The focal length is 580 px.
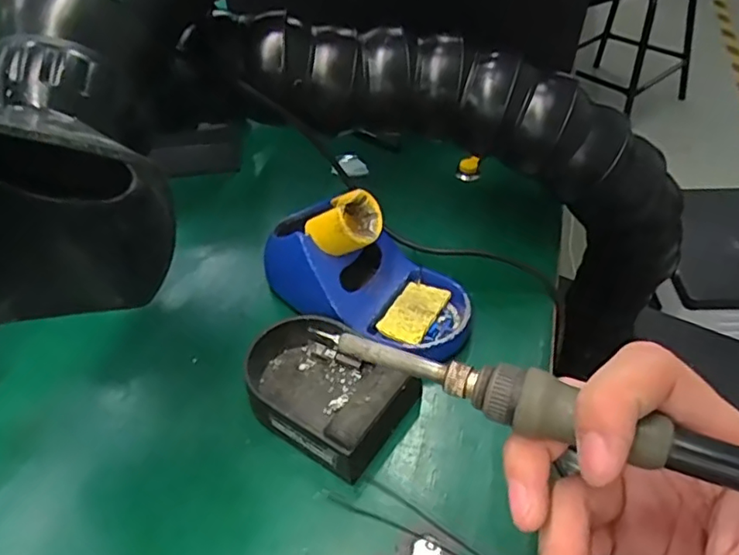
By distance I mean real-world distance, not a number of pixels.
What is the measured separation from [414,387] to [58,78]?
24.4 centimetres

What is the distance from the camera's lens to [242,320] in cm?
42.3

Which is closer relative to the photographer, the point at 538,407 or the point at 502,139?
the point at 538,407

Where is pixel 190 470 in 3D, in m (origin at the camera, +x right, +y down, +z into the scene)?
(-0.106, 0.113, 0.344)

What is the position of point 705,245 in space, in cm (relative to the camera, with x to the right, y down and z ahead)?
(53.2, -5.1, 92.5)

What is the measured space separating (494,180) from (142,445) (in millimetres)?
367

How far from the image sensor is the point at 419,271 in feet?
1.418

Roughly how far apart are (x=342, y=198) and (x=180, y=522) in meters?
0.217

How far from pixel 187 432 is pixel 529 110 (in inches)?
12.48

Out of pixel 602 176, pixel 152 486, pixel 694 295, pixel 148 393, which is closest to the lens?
pixel 152 486

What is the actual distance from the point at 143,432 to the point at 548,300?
0.963 ft

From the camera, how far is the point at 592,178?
1.394 ft

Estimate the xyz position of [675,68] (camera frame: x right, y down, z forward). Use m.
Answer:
(1.268, -0.864, 2.417)

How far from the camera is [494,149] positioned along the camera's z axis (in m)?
0.423

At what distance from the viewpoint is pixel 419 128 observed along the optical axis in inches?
16.99

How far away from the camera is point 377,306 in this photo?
40.8 centimetres

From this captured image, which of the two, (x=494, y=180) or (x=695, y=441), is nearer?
(x=695, y=441)

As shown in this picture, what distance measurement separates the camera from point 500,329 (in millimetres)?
419

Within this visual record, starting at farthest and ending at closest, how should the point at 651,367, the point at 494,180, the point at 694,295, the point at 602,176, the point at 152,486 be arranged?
the point at 694,295
the point at 494,180
the point at 602,176
the point at 152,486
the point at 651,367

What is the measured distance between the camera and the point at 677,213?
1.589ft

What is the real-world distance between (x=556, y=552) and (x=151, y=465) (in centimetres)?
24.6

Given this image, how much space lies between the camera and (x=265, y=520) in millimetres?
323

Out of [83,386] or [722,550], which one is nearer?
[722,550]
